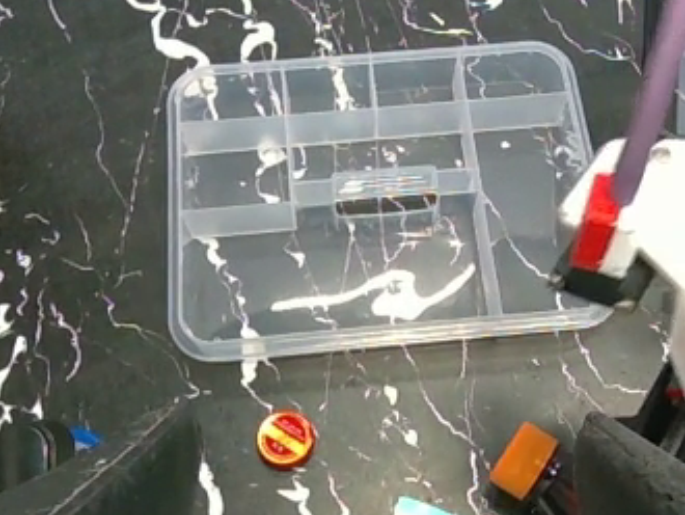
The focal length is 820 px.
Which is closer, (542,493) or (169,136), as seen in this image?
(542,493)

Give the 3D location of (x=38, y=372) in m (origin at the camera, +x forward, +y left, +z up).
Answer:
(0.386, 0.142, -0.054)

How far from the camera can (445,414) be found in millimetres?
367

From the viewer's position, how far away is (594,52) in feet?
1.47

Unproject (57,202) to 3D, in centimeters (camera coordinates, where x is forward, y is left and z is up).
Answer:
(42.5, 14.4, 2.7)

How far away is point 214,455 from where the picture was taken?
1.195 ft

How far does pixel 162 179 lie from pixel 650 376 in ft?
0.85

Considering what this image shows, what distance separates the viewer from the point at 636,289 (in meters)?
0.21

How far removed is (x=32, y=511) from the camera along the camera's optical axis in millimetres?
95

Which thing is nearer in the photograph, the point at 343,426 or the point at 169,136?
the point at 343,426

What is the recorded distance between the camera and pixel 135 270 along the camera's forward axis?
0.41 metres

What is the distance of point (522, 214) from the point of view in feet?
1.34

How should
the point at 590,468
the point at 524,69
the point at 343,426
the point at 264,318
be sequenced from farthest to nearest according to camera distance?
1. the point at 524,69
2. the point at 264,318
3. the point at 343,426
4. the point at 590,468

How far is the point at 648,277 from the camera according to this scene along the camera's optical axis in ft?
0.69

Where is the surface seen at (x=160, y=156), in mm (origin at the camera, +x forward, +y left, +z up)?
(434, 94, 51)

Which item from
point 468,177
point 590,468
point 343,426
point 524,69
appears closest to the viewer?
point 590,468

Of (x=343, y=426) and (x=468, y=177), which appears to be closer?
(x=343, y=426)

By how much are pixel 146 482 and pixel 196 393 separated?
0.860ft

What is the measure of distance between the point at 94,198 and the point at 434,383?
196 mm

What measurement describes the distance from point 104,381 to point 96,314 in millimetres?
34

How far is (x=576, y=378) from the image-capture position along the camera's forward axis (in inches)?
14.59

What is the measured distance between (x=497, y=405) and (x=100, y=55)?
0.29 metres

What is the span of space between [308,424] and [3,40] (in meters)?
0.28
